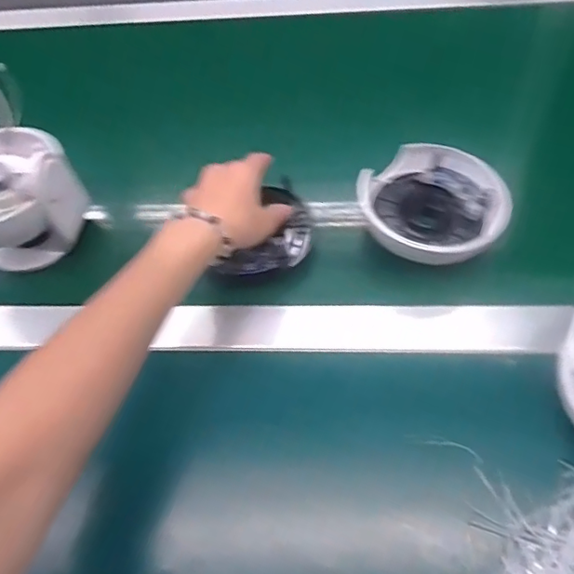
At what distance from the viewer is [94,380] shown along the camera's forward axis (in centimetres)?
31.1

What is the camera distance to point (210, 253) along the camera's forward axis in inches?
14.69

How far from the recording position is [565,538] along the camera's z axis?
1.082ft

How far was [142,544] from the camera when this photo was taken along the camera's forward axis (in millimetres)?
390

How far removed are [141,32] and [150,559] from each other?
0.724 metres

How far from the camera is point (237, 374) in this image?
42.9cm

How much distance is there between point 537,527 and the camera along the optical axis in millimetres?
335

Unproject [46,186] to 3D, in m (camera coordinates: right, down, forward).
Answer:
(-0.188, -0.077, 0.427)

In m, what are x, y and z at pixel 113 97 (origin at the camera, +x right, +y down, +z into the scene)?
(-0.269, -0.295, 0.854)

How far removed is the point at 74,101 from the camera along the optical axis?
2.667ft

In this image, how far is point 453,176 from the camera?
1.557 feet

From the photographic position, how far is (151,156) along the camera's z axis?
0.957 meters

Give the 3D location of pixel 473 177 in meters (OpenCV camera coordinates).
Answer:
(0.164, -0.095, 0.468)

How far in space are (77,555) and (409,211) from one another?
1.212 feet
